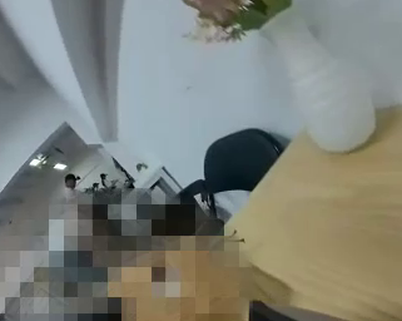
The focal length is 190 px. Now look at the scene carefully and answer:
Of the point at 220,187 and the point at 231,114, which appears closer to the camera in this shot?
the point at 231,114

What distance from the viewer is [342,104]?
0.217 metres

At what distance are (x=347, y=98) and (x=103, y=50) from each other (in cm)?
100.1

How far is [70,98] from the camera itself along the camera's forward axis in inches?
65.27

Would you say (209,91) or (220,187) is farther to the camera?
(220,187)

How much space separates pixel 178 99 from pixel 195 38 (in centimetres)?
46.9

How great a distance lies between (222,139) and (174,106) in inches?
10.83

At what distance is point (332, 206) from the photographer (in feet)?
0.636

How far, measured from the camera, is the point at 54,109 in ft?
7.674

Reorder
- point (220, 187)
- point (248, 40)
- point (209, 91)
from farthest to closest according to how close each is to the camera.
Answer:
1. point (220, 187)
2. point (209, 91)
3. point (248, 40)

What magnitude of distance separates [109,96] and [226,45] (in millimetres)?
1130

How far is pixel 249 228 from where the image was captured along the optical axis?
26.8 centimetres

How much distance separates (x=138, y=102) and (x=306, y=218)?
100.7cm

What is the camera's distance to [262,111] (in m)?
0.484

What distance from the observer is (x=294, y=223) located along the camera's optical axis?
21.5 centimetres

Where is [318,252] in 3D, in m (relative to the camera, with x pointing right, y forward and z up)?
(0.123, 0.161, -0.087)

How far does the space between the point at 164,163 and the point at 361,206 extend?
1.481 m

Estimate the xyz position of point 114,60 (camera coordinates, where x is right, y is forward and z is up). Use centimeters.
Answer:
(-39.3, 84.0, 49.0)

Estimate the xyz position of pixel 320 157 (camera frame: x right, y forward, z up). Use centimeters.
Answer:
(18.9, 28.3, 1.2)

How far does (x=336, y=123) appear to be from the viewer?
0.229m

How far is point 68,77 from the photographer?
39.58 inches

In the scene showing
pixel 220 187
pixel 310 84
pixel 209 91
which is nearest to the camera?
pixel 310 84
